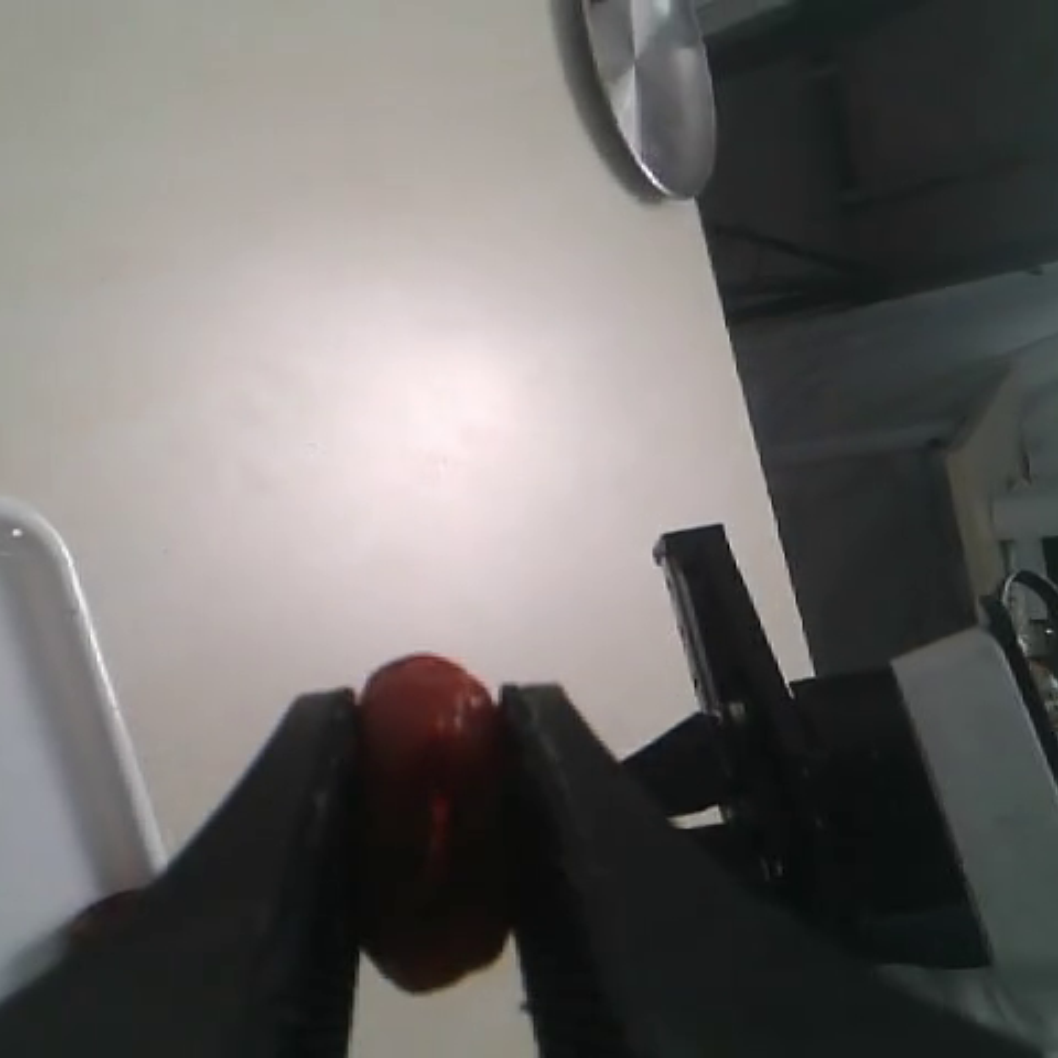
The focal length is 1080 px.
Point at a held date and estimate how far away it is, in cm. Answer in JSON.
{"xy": [430, 823], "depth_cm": 10.3}
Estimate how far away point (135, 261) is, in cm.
39.1
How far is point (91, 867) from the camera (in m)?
0.335
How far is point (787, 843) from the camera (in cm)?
22.6
